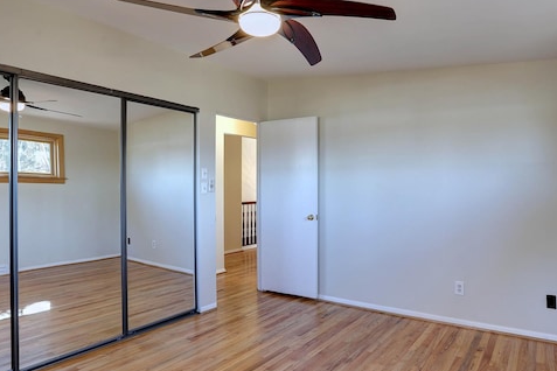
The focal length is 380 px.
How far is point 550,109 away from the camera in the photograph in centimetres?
303

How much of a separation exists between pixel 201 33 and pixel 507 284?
3.35m

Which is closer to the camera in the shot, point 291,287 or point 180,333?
point 180,333

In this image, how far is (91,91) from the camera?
301 centimetres

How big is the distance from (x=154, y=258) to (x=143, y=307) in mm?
438

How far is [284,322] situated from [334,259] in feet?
3.11

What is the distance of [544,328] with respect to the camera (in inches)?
120

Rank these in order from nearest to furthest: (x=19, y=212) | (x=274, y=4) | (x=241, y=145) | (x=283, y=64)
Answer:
(x=274, y=4) < (x=19, y=212) < (x=283, y=64) < (x=241, y=145)

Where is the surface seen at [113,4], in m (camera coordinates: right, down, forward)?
(-1.10, -1.22, 2.61)

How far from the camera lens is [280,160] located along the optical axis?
443cm

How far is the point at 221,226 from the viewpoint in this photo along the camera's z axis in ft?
19.1

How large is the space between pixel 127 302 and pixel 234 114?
7.03ft

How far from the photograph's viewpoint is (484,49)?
2937 millimetres

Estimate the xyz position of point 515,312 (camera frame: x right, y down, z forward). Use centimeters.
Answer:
(208, 111, 315)

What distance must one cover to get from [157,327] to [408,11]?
3259mm

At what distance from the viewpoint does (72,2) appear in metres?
2.64

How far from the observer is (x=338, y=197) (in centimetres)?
411

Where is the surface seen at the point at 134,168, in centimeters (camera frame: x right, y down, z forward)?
(-124, -15, 336)

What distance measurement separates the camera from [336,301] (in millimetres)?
4112

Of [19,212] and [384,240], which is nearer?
[19,212]

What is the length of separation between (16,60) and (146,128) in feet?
3.43

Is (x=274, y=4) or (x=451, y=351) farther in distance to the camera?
(x=451, y=351)

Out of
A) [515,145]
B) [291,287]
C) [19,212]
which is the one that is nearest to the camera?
[19,212]
